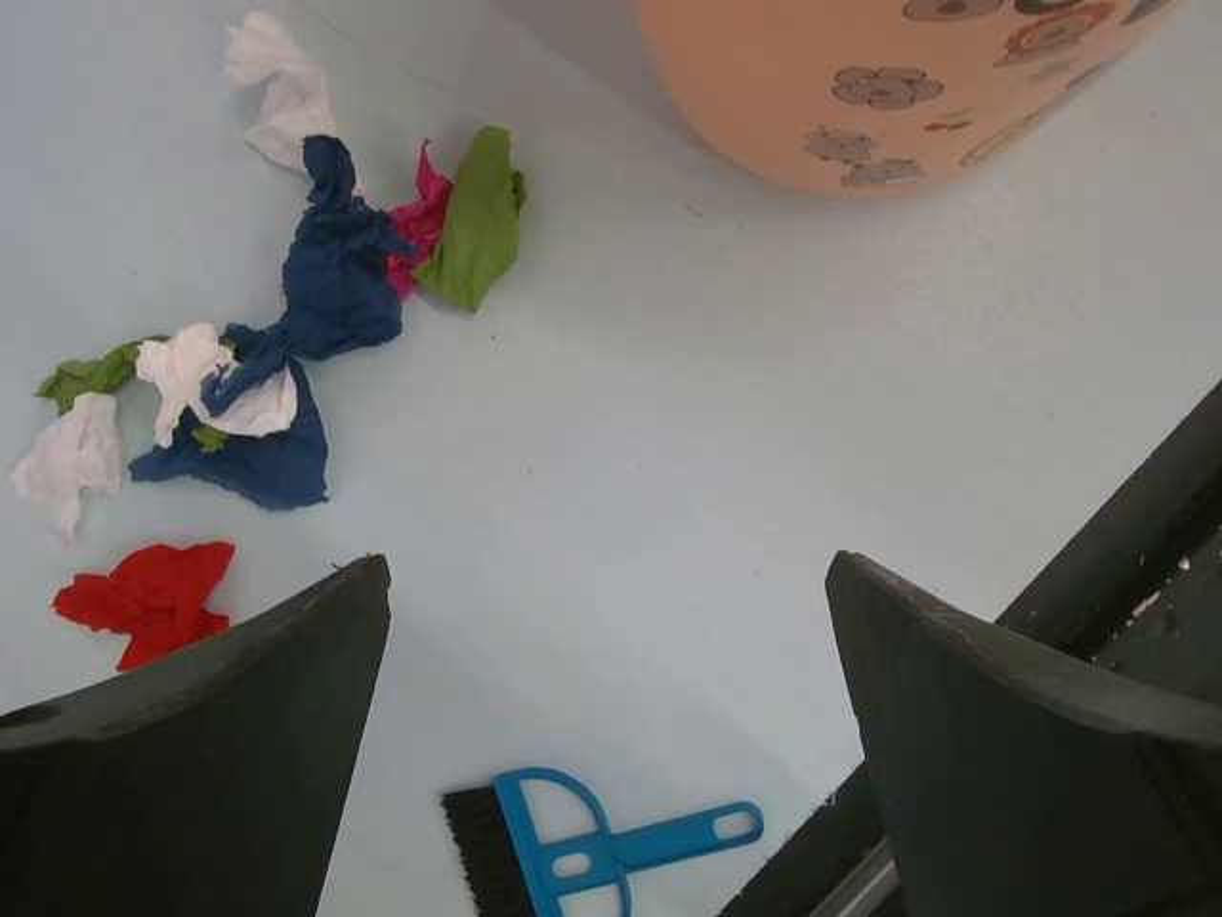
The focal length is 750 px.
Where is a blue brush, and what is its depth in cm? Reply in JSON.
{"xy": [520, 877], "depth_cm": 37.9}
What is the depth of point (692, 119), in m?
0.34
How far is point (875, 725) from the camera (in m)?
0.12
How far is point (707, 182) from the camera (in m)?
0.36
